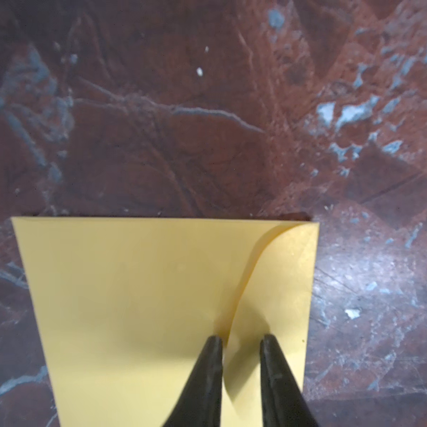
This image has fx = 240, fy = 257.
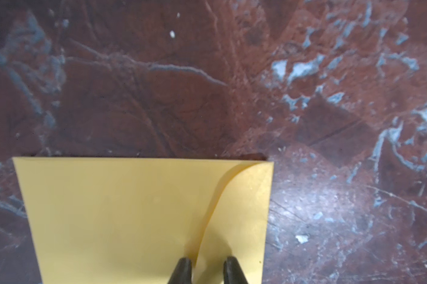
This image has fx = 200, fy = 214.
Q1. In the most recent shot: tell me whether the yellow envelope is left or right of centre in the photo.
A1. left

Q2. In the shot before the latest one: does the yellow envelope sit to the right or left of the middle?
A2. left

